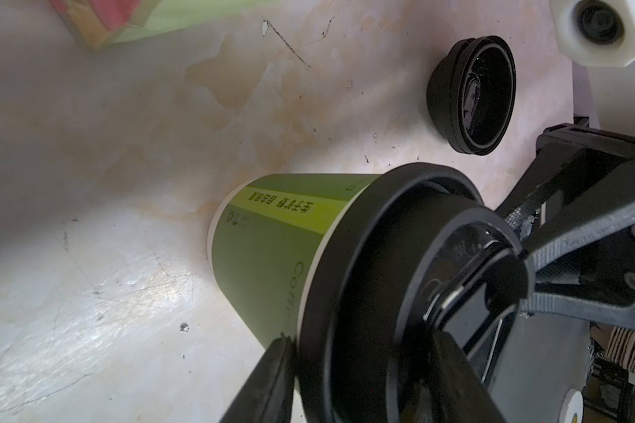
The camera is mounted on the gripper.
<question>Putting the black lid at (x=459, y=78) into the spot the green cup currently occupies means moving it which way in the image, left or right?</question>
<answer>left</answer>
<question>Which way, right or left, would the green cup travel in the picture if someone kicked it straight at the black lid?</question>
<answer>right</answer>
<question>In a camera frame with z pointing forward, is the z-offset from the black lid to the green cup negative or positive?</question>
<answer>negative</answer>
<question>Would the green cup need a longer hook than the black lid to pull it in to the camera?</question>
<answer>no</answer>
